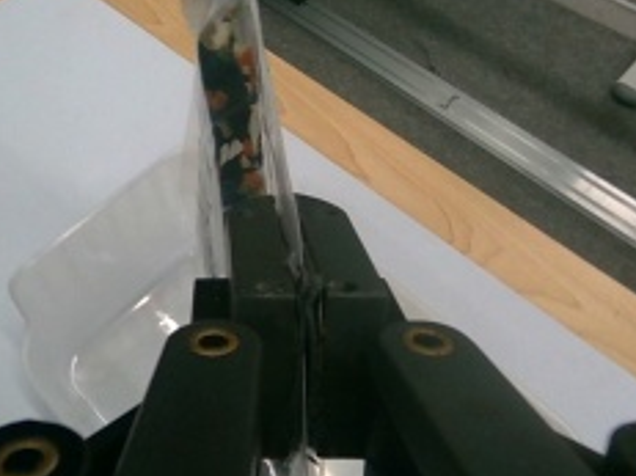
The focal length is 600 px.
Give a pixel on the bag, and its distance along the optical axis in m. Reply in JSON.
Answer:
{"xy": [232, 89], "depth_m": 0.126}

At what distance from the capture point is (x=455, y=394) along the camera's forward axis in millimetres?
64

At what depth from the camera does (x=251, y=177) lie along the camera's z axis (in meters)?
0.12

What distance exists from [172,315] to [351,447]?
0.929 feet

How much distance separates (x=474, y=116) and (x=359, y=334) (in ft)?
4.28

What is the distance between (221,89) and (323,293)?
6.5 centimetres

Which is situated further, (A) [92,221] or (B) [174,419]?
(A) [92,221]

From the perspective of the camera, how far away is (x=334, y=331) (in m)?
0.08

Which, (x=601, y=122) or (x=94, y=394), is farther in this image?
(x=601, y=122)

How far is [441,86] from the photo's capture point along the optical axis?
53.02 inches

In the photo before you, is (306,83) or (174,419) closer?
(174,419)

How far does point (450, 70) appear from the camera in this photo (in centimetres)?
137.2

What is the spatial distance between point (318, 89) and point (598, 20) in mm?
1256

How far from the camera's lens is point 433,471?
0.193 feet

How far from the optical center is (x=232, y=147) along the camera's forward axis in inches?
4.99

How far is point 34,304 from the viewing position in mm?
278

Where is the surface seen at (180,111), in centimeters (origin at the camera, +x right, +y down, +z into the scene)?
(-10.1, -9.2, 42.4)

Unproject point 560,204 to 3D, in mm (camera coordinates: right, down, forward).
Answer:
(460, -66, 1232)
